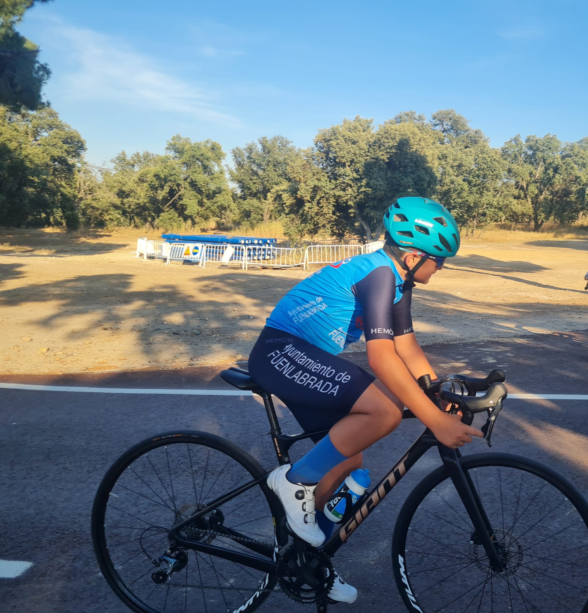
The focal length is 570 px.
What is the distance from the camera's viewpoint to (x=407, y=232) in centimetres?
242

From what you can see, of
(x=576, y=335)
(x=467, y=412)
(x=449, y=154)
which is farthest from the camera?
(x=449, y=154)

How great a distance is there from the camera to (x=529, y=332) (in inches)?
372

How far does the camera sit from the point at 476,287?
56.4ft

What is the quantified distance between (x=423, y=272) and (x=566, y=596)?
5.15 ft

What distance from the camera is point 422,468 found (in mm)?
4102

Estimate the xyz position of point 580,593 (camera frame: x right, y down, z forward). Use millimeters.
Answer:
(1220, 1221, 2408)

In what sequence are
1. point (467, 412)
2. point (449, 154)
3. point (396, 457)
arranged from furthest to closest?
point (449, 154) → point (396, 457) → point (467, 412)

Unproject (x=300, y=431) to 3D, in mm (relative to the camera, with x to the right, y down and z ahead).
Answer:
(55, 1090, 4930)

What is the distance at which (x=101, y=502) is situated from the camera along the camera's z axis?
254 centimetres

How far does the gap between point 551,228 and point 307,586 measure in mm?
58276

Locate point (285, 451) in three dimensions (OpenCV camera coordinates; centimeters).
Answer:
(-4, 64, 251)

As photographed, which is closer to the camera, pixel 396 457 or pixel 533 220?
pixel 396 457

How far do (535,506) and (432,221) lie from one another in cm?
133

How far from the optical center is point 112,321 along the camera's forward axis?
10539 mm

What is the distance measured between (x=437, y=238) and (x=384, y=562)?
1.76 m

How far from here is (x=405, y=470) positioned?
2.33 m

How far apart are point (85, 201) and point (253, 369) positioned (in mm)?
46424

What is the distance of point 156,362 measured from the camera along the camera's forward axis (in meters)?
7.60

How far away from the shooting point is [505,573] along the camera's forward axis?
2.31 m

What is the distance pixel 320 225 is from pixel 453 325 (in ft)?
63.8

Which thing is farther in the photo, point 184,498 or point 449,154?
point 449,154

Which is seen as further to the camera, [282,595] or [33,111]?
[33,111]
